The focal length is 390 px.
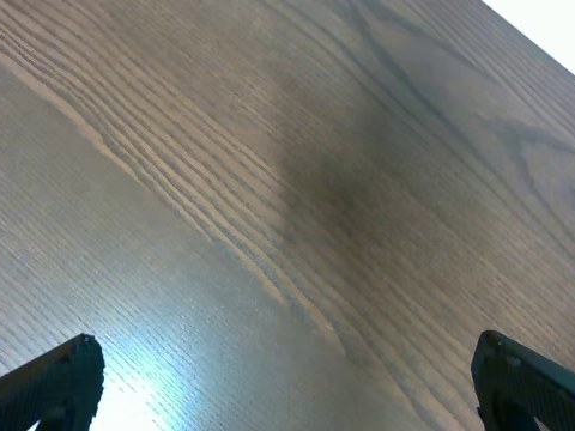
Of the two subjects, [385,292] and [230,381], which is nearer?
[230,381]

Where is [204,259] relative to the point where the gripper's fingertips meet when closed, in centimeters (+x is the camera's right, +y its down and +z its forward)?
(-6.4, 0.1, 21.5)

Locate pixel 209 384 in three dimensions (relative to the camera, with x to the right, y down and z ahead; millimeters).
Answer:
(-60, 129, 294)

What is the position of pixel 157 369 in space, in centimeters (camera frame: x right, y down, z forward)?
(-9.8, 11.7, 29.1)

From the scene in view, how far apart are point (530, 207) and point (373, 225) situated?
0.490 feet

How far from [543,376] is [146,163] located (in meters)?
0.304

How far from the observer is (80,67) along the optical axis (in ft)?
1.069

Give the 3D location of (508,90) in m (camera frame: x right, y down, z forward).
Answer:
(0.211, -0.120, 0.374)

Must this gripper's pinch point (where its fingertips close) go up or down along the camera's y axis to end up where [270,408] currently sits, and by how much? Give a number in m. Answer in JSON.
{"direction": "down", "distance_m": 0.114}

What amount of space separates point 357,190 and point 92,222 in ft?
0.717

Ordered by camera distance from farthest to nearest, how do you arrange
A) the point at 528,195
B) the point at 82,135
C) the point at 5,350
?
the point at 528,195 → the point at 82,135 → the point at 5,350

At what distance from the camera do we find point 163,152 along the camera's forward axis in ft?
1.054

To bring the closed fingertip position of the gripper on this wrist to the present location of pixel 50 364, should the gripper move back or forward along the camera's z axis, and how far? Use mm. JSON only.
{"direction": "back", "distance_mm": 20}

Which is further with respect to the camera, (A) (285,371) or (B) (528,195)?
(B) (528,195)

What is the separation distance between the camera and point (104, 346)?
0.289m

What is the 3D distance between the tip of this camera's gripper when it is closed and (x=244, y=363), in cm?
22.2

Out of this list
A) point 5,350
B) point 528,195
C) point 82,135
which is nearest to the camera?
point 5,350

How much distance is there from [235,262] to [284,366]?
0.090 m

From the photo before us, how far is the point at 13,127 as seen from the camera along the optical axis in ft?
1.015

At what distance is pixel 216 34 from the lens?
0.347m

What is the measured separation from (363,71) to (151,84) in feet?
0.622

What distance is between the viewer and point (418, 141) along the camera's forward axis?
1.156 ft

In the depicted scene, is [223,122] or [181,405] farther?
[223,122]

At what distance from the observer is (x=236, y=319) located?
0.305 m

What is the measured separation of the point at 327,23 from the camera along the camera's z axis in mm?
363

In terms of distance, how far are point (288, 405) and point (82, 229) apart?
0.212 metres

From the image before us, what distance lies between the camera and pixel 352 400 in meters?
0.305
